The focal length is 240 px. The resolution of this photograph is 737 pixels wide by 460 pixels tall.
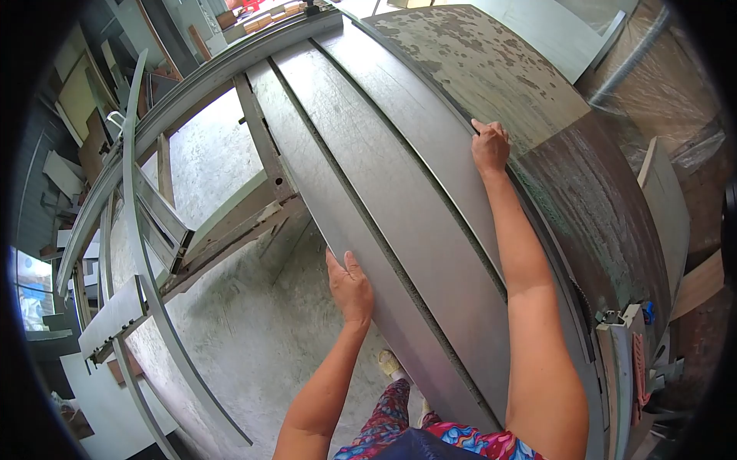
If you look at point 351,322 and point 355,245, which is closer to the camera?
point 351,322

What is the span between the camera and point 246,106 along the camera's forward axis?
1.604 ft

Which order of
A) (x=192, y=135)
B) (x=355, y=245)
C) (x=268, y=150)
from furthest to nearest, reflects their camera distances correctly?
(x=192, y=135) > (x=268, y=150) > (x=355, y=245)

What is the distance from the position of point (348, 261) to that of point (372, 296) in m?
0.069

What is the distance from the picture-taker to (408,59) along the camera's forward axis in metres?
0.498

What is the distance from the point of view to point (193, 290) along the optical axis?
111.3 cm

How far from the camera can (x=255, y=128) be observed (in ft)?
1.556

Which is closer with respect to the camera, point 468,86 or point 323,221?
point 323,221

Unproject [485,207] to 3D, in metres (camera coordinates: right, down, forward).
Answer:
(0.226, -0.044, 0.420)

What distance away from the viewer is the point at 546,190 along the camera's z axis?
412mm

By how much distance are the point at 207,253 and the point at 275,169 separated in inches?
9.89

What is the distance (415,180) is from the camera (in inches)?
16.96

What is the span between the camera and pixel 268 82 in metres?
0.501

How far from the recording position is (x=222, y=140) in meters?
1.342

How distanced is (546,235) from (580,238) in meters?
0.119

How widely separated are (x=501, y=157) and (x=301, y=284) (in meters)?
1.091

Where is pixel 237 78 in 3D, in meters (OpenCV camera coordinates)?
(-0.389, -0.442, 0.515)

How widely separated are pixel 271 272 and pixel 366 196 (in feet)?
3.154

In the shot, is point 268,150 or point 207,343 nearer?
point 268,150

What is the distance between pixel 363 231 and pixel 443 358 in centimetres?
26.8

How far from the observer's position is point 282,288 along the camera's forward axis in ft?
3.854

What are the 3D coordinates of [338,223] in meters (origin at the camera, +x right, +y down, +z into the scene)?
(-0.052, -0.011, 0.420)

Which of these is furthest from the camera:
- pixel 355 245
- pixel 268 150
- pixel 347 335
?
pixel 268 150
